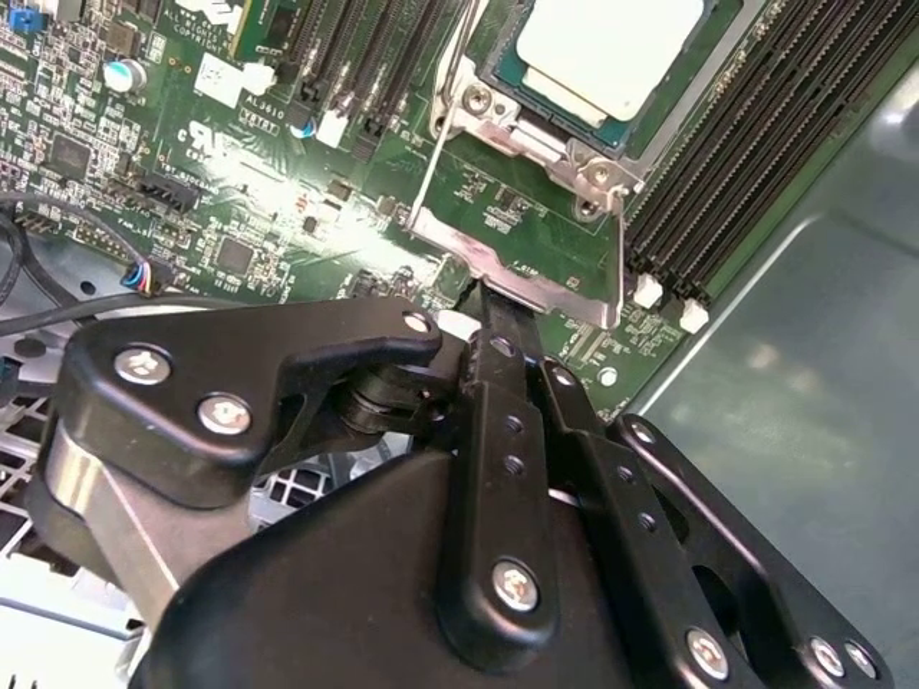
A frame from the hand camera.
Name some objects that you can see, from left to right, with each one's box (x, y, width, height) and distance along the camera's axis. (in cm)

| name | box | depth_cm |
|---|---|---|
| green motherboard | [0, 0, 916, 419] | 17.8 |
| black memory slot | [287, 0, 56, 69] | 16.3 |
| black memory slot | [300, 0, 68, 111] | 16.2 |
| black memory slot | [352, 0, 53, 108] | 17.1 |
| black memory slot | [353, 0, 96, 162] | 16.7 |
| black memory slot | [628, 1, 188, 256] | 19.1 |
| black memory slot | [639, 0, 210, 266] | 18.2 |
| black memory slot | [648, 0, 219, 274] | 17.5 |
| black memory slot | [668, 9, 209, 268] | 18.0 |
| black memory slot | [691, 3, 228, 283] | 19.5 |

